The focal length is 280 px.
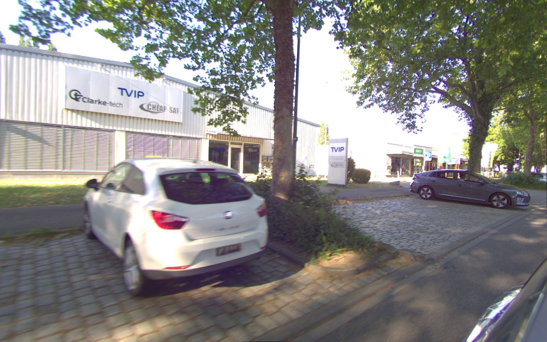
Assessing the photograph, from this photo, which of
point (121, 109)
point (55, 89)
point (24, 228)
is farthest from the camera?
point (121, 109)

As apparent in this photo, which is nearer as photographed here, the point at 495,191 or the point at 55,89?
the point at 495,191

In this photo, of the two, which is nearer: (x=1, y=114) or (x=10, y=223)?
(x=10, y=223)

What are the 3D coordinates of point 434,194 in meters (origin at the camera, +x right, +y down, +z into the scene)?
(7.52, 1.16, 12.95)

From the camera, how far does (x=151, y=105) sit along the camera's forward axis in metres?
16.8

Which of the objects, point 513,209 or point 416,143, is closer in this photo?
point 513,209

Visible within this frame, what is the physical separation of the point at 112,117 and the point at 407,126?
61.6 ft

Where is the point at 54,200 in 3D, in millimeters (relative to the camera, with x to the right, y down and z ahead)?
(-5590, 827, 7353)

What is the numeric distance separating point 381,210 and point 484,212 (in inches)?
149

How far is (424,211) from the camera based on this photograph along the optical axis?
9.29 meters

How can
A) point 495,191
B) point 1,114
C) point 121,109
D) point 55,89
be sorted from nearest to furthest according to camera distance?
point 495,191 → point 1,114 → point 55,89 → point 121,109

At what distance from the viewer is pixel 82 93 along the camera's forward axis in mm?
14572

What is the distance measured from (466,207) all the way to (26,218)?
13199 mm

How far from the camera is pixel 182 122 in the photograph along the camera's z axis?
59.6ft

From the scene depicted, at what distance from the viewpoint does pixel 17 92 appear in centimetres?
1305

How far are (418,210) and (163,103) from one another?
14.8 meters

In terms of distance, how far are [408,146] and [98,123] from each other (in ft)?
123

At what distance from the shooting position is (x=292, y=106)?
5981 mm

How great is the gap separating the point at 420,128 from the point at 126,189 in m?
20.1

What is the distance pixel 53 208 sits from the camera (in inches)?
257

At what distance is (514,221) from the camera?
27.1 feet

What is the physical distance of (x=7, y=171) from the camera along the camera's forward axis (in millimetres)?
12953

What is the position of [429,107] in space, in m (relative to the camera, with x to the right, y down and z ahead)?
(10.58, -3.80, 18.71)
